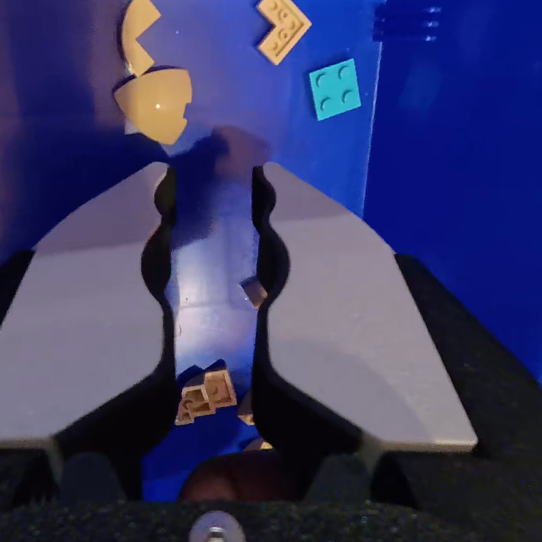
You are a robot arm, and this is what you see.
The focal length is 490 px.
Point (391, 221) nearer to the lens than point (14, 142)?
no
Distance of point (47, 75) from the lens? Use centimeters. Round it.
12
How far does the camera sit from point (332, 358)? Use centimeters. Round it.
8
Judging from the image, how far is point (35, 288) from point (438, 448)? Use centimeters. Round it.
7
